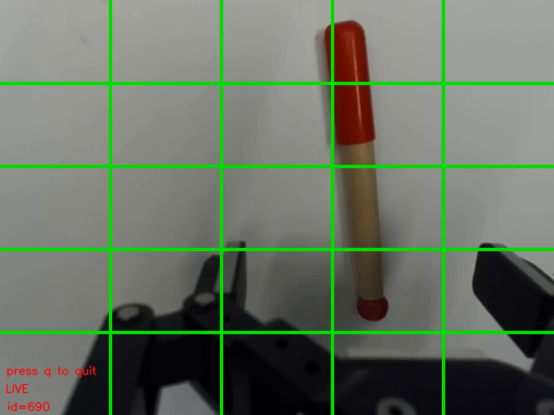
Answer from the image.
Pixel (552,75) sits 201 mm from the camera.
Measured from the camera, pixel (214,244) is 183 mm away.
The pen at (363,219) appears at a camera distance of 182 mm.
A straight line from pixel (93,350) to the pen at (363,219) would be 119 mm long.
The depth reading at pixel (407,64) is 184 mm.
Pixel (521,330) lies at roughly 133 mm from the camera.
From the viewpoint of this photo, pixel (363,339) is 212 mm away.
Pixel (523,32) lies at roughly 193 mm from the camera.
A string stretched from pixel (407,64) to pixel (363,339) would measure 132 mm.
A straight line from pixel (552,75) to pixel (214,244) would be 177 mm long.
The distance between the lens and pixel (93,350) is 97 mm.
